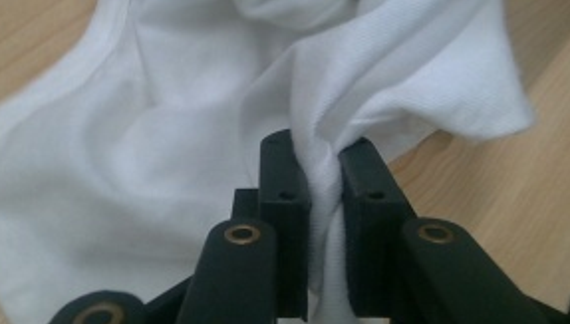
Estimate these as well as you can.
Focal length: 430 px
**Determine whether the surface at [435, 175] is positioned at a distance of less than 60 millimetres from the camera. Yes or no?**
No

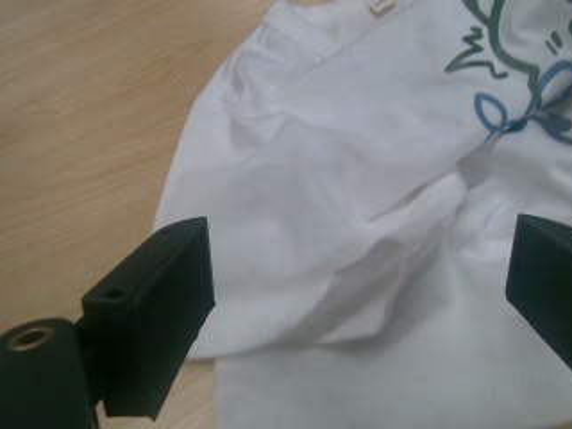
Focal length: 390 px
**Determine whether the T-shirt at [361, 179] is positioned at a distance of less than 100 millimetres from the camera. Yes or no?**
No

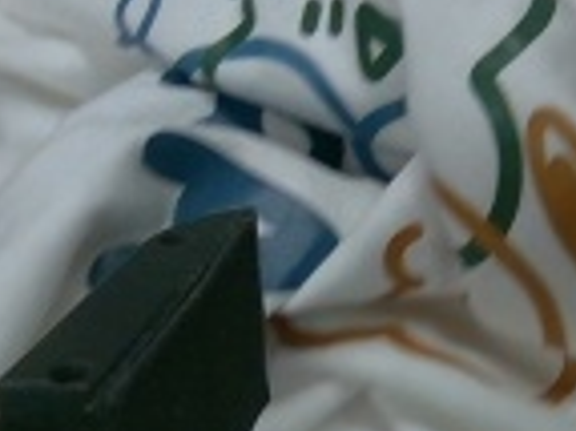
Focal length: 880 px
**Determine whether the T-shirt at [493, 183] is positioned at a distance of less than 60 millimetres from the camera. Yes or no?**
No

